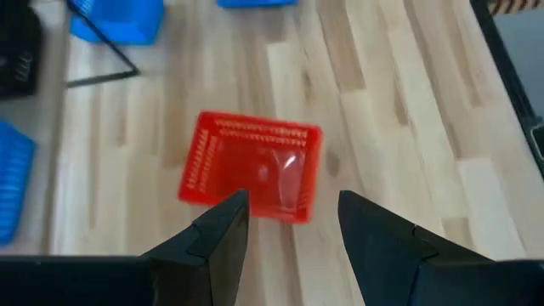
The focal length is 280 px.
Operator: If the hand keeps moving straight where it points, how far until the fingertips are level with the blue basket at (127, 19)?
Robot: Approx. 357 mm.
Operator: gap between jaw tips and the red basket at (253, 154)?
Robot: Approx. 280 mm.
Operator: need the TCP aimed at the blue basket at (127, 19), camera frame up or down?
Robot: Up.
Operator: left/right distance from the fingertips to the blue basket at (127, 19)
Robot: Left: 231 mm.
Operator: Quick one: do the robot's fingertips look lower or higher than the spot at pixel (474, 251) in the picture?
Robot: Higher.
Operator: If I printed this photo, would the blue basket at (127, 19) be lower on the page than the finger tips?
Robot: No.
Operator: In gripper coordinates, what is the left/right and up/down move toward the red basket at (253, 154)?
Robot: Left: 40 mm, down: 75 mm.
